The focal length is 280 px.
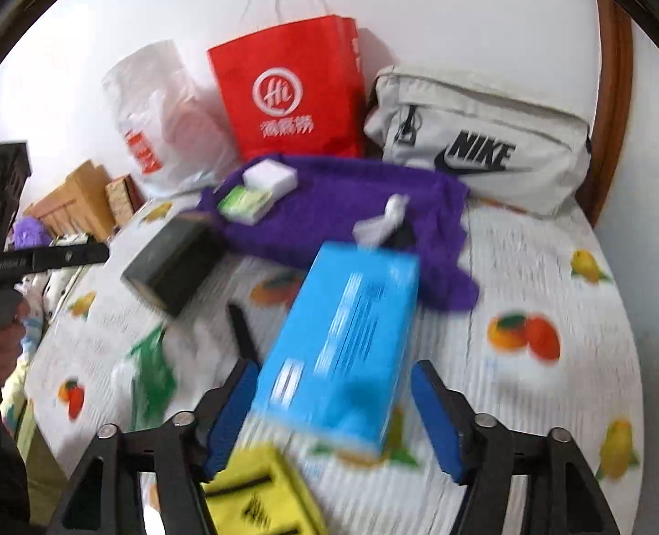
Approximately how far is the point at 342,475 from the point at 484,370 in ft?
0.469

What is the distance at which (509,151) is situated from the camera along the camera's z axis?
0.976 ft

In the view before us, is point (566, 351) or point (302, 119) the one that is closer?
point (566, 351)

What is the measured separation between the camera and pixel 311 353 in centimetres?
17.6

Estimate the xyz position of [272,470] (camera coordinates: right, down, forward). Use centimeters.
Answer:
(-4.0, 13.9, 15.4)

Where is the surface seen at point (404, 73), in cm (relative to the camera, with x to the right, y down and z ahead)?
(10.3, -27.7, 31.7)

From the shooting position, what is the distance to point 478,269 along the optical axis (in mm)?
276

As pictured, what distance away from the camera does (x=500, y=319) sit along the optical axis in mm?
229

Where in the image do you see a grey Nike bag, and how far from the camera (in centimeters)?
[484,146], 31.0 centimeters

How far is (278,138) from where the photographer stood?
1.490ft

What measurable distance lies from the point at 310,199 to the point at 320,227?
7.5 centimetres

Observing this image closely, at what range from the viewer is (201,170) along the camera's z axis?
0.477 m

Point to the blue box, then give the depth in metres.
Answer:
(347, 341), 0.177 metres

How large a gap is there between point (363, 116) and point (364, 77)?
0.089 metres

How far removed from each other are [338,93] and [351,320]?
0.353 metres

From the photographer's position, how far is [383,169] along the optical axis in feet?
1.307

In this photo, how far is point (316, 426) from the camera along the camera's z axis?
0.143 m

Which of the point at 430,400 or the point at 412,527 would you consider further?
the point at 412,527

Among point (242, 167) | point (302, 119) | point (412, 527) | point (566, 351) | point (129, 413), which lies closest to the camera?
point (412, 527)
